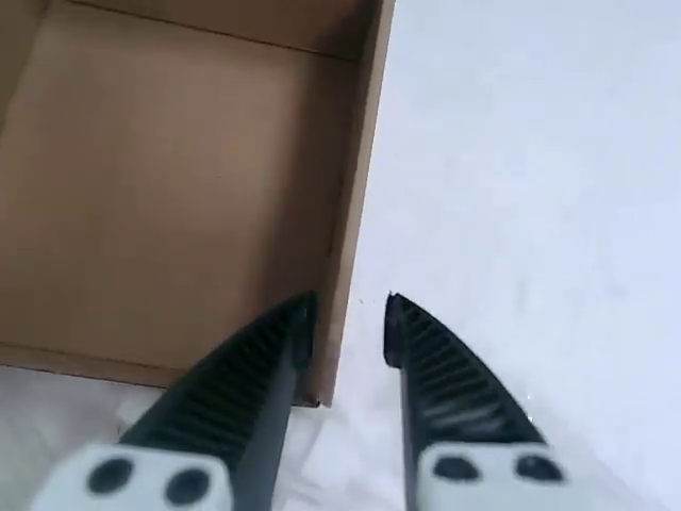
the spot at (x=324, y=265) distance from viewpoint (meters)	0.229
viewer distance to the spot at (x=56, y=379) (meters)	0.198
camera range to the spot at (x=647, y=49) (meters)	0.308
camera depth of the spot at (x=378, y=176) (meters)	0.247
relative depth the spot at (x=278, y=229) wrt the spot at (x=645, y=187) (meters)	-0.050
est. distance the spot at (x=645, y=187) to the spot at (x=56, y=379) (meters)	0.317
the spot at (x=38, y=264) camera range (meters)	0.210
